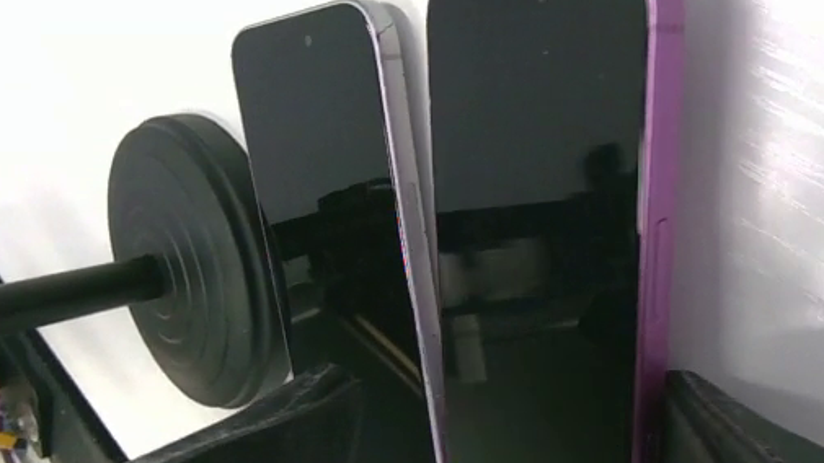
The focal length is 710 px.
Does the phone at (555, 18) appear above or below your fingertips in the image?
above
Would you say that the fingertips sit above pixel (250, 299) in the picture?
no
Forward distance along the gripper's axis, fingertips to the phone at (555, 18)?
42 millimeters
